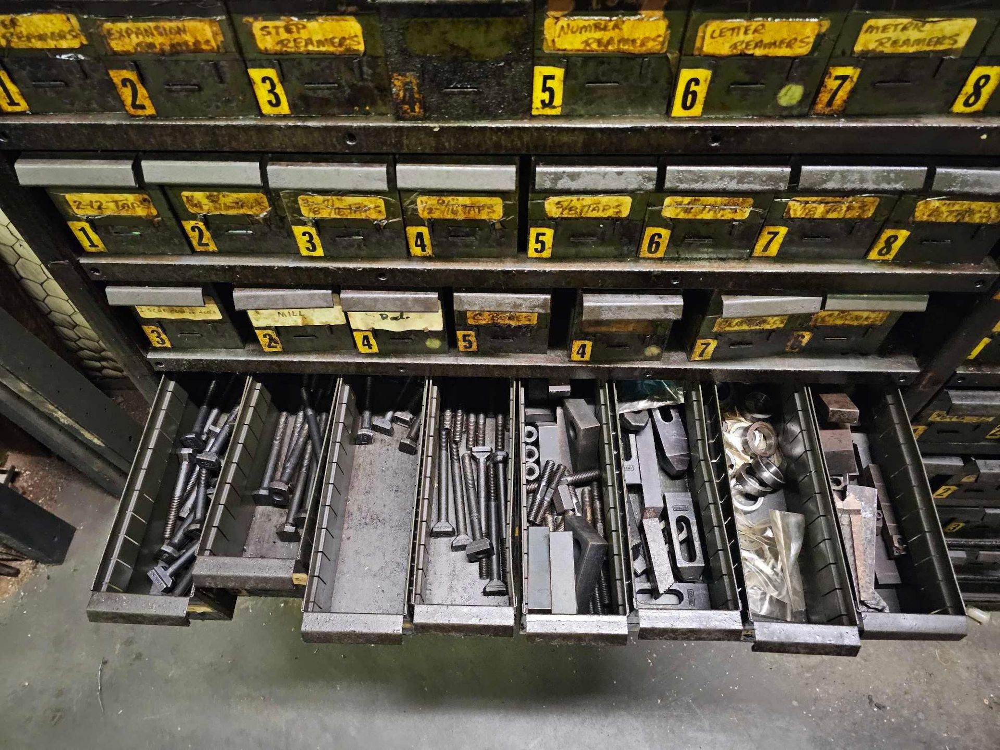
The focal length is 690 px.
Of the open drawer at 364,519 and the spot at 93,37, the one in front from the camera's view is the spot at 93,37.
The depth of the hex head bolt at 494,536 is 0.778 meters.
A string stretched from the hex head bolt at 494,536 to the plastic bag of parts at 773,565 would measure 0.302 meters.
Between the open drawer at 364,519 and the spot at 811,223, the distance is 0.556 meters.
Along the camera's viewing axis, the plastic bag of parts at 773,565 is 0.734 meters out.
